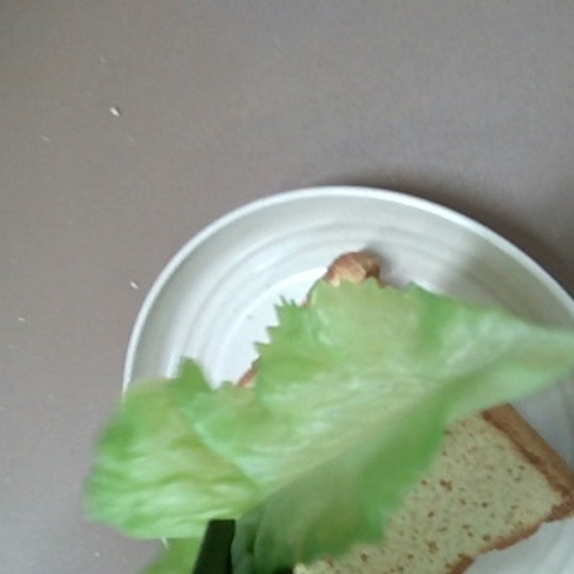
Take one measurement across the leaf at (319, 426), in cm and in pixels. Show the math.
True span: about 12.0 cm
Opposite edges: (130, 535), (513, 316)
Span in pixels = sqrt((513 - 130)^2 + (535 - 316)^2) = 441 px
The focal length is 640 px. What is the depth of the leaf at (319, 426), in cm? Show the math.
Depth = focal length * true span / span in pixels = 640 * 12.0 / 441 = 17.4 cm
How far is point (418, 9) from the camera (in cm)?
21.4
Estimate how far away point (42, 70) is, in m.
0.290
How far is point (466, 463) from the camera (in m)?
0.199
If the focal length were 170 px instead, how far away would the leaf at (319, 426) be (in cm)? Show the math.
Depth = focal length * true span / span in pixels = 170 * 12.0 / 441 = 4.6 cm
